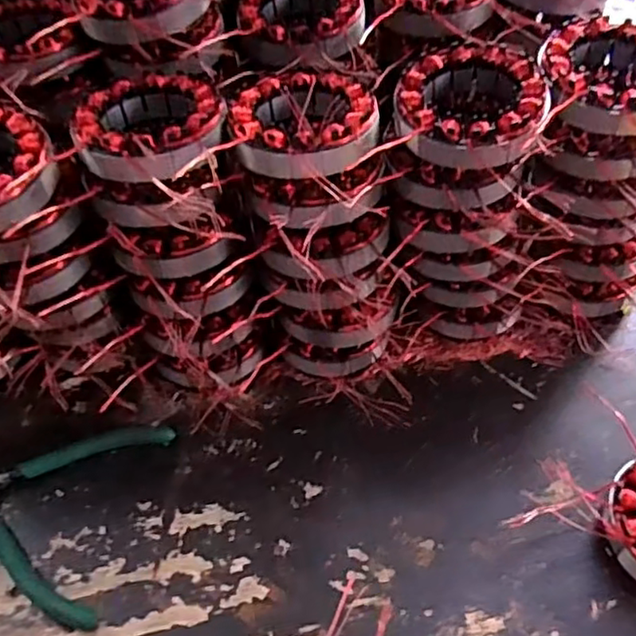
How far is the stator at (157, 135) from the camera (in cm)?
37.7
